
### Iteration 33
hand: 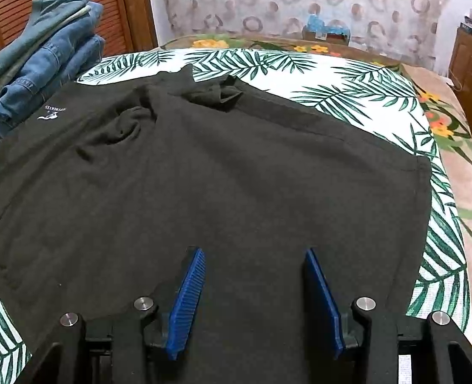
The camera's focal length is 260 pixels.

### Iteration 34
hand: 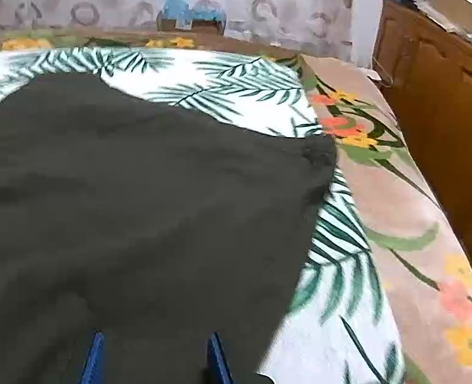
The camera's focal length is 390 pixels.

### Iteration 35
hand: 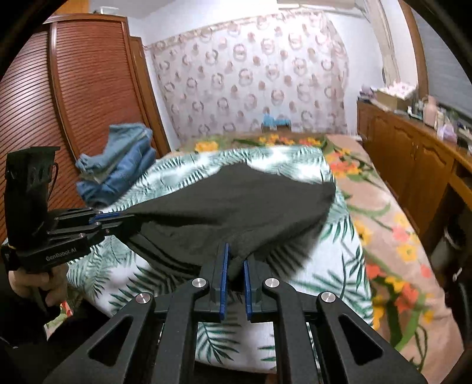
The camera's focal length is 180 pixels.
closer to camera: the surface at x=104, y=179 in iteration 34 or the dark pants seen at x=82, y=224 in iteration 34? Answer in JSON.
{"result": "dark pants seen at x=82, y=224 in iteration 34"}
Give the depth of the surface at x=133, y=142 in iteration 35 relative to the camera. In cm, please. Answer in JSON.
{"result_cm": 48.9}
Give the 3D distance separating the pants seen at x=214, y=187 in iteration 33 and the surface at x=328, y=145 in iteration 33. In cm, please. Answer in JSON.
{"result_cm": 9.3}
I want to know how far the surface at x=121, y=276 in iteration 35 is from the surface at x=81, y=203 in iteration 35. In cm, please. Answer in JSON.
{"result_cm": 81.5}
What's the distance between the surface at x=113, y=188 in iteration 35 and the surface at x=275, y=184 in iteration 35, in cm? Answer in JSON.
{"result_cm": 40.6}
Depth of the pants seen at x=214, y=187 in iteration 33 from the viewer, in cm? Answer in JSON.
{"result_cm": 16.7}
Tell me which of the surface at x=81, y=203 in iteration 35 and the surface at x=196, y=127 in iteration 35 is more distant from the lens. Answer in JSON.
{"result": "surface at x=196, y=127 in iteration 35"}
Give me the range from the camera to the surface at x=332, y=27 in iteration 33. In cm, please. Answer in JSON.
{"result_cm": 152.9}
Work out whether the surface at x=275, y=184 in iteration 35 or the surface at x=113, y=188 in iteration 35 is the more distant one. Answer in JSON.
{"result": "surface at x=113, y=188 in iteration 35"}
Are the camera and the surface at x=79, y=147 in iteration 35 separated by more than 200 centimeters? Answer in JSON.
{"result": false}
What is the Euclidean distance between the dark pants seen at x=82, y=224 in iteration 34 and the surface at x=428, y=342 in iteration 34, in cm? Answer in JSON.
{"result_cm": 48.2}
